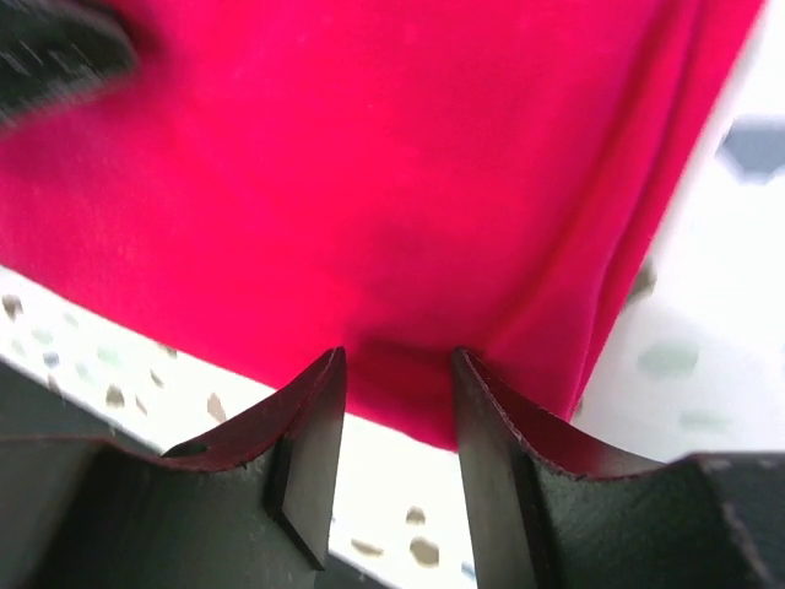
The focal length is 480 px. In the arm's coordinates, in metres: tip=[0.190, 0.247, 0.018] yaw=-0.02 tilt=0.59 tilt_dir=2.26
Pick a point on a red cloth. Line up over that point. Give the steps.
Red cloth: pixel (401, 180)
Spot straight below the gripper: (401, 356)
Offset right in the picture ≈ 0.000 m
Offset up in the picture ≈ 0.054 m
Picture right, in the arm's axes = (cos(yaw), sin(yaw)) = (cos(-0.02), sin(-0.02)) = (1.000, -0.020)
Picture up, in the arm's axes = (-sin(yaw), cos(yaw)) = (0.020, 1.000)
Move = offset right · picture right + offset up · picture up = 0.000 · (1.000, -0.020) + 0.054 · (0.020, 1.000) = (0.001, 0.054) m
New position = tip + move = (0.190, 0.247) + (0.001, 0.054) = (0.191, 0.301) m
Distance to move = √(0.001² + 0.054²) = 0.054 m
Already lined up (within 0.02 m)? 0.054 ≥ 0.02, so no
